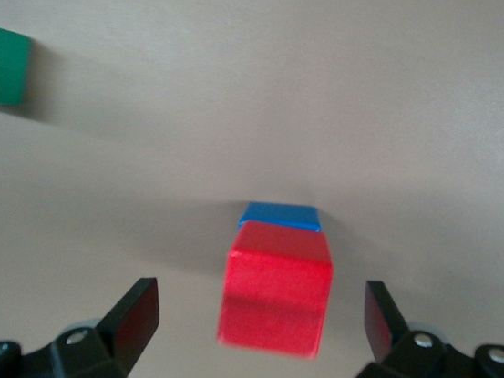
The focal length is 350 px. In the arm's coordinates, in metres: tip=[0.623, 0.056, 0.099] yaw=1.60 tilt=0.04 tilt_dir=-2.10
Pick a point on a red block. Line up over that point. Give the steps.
Red block: pixel (274, 290)
Where the gripper would land: (265, 288)
Error right in the picture ≈ 0.005 m
Error up in the picture ≈ 0.000 m
Picture right, in the arm's axes = (cos(yaw), sin(yaw)) = (cos(1.60), sin(1.60)) = (-0.029, 1.000)
Picture up, in the arm's axes = (-sin(yaw), cos(yaw)) = (-1.000, -0.029)
Move = error right × picture right + error up × picture up = 0.005 × (-0.029, 1.000) + 0.000 × (-1.000, -0.029) = (0.000, 0.005) m
Goal = tip + move = (0.623, 0.056) + (0.000, 0.005) = (0.623, 0.061) m
Distance to move = √(0.000² + 0.005²) = 0.005 m
Lined up before moving (within 0.02 m)? 0.005 < 0.02, so yes
